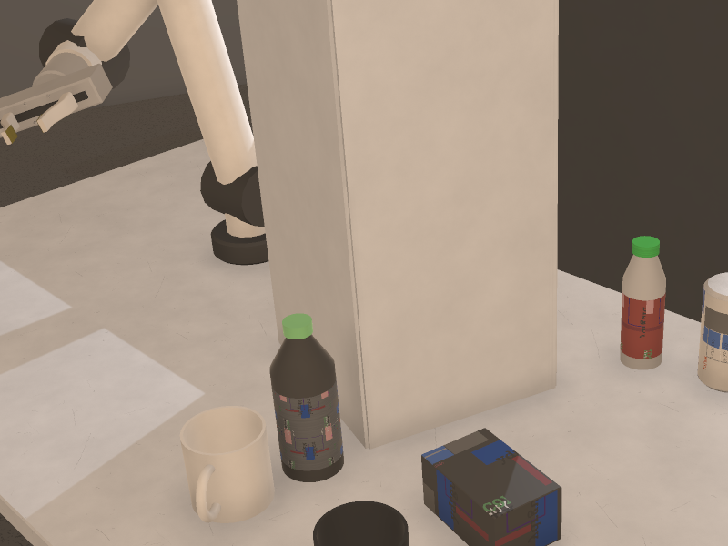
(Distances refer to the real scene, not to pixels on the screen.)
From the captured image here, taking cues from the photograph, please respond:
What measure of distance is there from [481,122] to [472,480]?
34.9 cm

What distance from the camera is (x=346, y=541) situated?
1003mm

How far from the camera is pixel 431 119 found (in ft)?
3.566

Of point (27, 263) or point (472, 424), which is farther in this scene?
point (27, 263)

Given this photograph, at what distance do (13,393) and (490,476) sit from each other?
0.631 meters

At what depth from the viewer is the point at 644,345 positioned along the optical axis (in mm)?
1300

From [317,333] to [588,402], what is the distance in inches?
12.38

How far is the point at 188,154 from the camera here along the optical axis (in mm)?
2080

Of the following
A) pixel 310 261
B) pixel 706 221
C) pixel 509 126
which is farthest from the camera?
pixel 706 221

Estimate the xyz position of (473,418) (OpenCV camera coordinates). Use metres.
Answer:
(0.122, 0.161, 1.252)

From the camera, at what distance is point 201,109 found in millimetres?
1542

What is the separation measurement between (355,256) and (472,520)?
0.277 metres

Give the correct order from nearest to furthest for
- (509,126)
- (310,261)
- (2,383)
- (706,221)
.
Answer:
(509,126) < (310,261) < (2,383) < (706,221)

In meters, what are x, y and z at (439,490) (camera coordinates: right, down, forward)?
(0.072, 0.209, 1.085)

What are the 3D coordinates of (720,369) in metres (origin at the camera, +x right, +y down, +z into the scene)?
(0.395, 0.107, 1.247)

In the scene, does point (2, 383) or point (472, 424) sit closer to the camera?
point (472, 424)

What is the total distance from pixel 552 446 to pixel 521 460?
13.0 centimetres

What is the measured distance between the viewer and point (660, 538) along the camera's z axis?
1.055m

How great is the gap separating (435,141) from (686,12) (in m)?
0.626

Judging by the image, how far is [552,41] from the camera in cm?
111.1

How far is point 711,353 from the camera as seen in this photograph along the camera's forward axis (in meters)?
1.247

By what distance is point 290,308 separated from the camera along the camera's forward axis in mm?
1346
